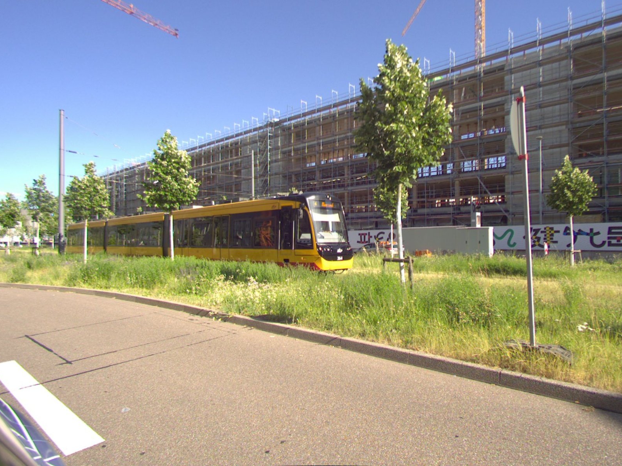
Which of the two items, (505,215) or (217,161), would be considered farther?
(217,161)

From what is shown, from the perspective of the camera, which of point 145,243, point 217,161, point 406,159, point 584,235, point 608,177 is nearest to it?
point 406,159

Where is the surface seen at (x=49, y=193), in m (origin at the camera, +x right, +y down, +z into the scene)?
(-18.81, -2.78, 28.81)

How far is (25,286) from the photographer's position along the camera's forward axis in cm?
1205

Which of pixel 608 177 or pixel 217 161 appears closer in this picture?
pixel 608 177

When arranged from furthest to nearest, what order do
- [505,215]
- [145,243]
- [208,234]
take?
1. [505,215]
2. [145,243]
3. [208,234]

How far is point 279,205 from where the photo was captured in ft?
52.6

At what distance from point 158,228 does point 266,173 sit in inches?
1578

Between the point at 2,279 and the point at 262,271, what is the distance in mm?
8819

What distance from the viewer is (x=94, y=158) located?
88.7ft

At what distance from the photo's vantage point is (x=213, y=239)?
67.2 ft

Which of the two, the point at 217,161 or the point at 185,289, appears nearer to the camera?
the point at 185,289

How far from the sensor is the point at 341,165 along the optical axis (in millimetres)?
53933

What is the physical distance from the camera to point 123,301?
9230 mm

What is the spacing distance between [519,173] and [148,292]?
37.5 metres

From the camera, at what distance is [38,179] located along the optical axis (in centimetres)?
2866

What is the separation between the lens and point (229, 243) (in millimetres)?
18622

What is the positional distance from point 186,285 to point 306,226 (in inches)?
314

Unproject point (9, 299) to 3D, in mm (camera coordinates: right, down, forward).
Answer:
(-7626, 1636, 10194)

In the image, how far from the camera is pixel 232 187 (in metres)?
73.4

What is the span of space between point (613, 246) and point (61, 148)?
127ft

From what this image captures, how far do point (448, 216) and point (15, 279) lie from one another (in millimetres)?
38376

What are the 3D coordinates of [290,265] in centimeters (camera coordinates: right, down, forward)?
(-79, 127, 1556)
